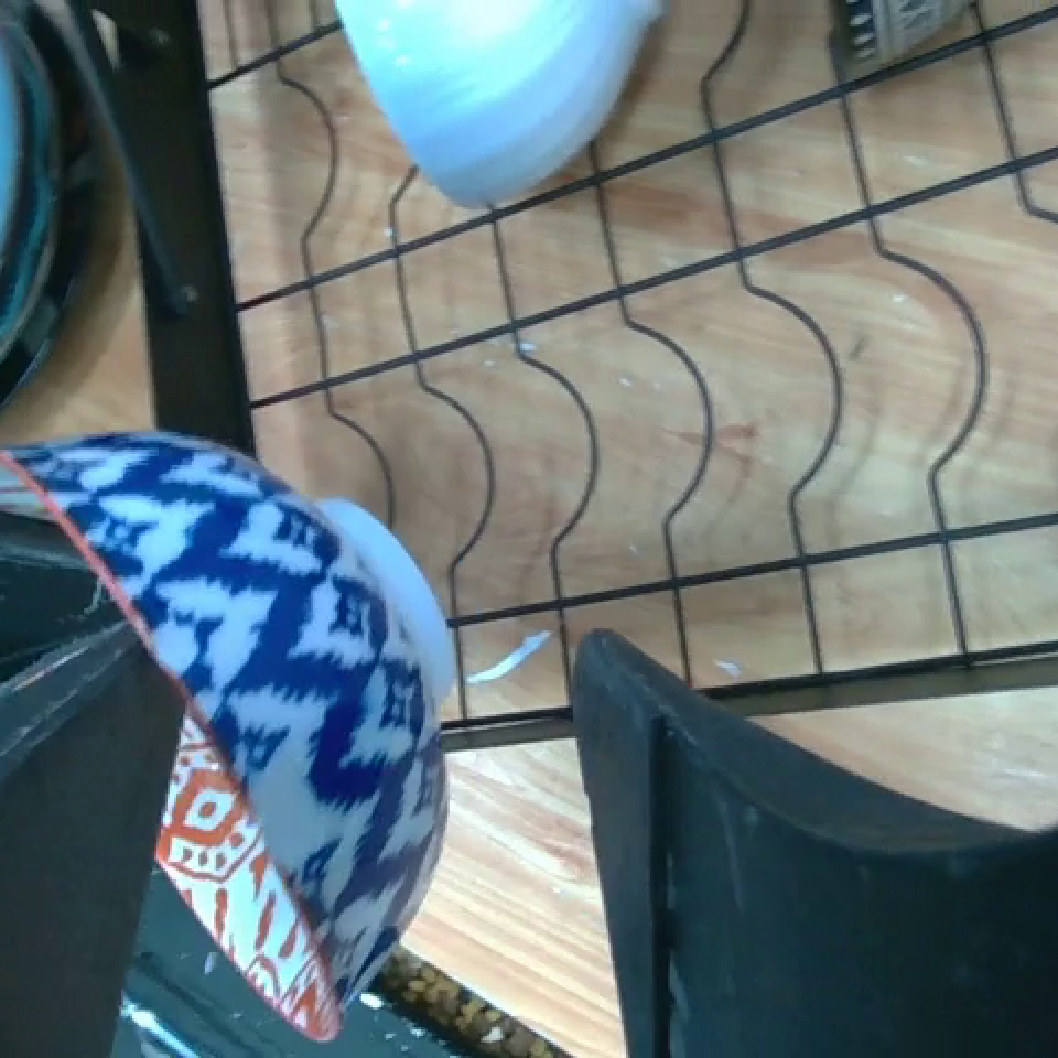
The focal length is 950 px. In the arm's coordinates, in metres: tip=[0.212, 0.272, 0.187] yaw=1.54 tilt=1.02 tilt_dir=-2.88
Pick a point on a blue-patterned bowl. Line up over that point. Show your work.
Blue-patterned bowl: pixel (263, 583)
Where the gripper would land: (376, 637)
Error right in the image ≈ -0.006 m
Error up in the image ≈ 0.009 m
Image right, in the arm's axes = (cos(yaw), sin(yaw)) = (cos(1.54), sin(1.54)) = (0.031, 1.000)
Image up, in the arm's axes = (-sin(yaw), cos(yaw)) = (-1.000, 0.031)
Move = error right * image right + error up * image up = -0.006 * (0.031, 1.000) + 0.009 * (-1.000, 0.031) = (-0.009, -0.006) m
New position = tip + move = (0.212, 0.272) + (-0.009, -0.006) = (0.203, 0.266) m
Length of the move = sqrt((-0.009)^2 + (-0.006)^2) = 0.011 m
Lined up to begin with (within 0.02 m)? 0.011 < 0.02, so yes
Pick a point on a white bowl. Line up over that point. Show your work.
White bowl: pixel (497, 76)
Where the gripper would land: (376, 637)
Error right in the image ≈ -0.005 m (measured parallel to the ground, though from here the point appears right of the landing spot)
Error up in the image ≈ 0.132 m
Image right, in the arm's axes = (cos(yaw), sin(yaw)) = (cos(1.54), sin(1.54)) = (0.031, 1.000)
Image up, in the arm's axes = (-sin(yaw), cos(yaw)) = (-1.000, 0.031)
Move = error right * image right + error up * image up = -0.005 * (0.031, 1.000) + 0.132 * (-1.000, 0.031) = (-0.132, -0.001) m
New position = tip + move = (0.212, 0.272) + (-0.132, -0.001) = (0.080, 0.271) m
Length of the move = sqrt((-0.132)^2 + (-0.001)^2) = 0.132 m
Lined up to begin with (within 0.02 m)? 0.132 >= 0.02, so no
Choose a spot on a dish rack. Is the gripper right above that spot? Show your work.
Dish rack: pixel (946, 287)
Where the gripper would land: (376, 637)
Error right in the image ≈ 0.092 m
Error up in the image ≈ 0.089 m
Image right, in the arm's axes = (cos(yaw), sin(yaw)) = (cos(1.54), sin(1.54)) = (0.031, 1.000)
Image up, in the arm's axes = (-sin(yaw), cos(yaw)) = (-1.000, 0.031)
Move = error right * image right + error up * image up = 0.092 * (0.031, 1.000) + 0.089 * (-1.000, 0.031) = (-0.086, 0.095) m
New position = tip + move = (0.212, 0.272) + (-0.086, 0.095) = (0.126, 0.367) m
Length of the move = sqrt((-0.086)^2 + 0.095^2) = 0.128 m
Lined up (within 0.02 m)? 0.128 >= 0.02, so no
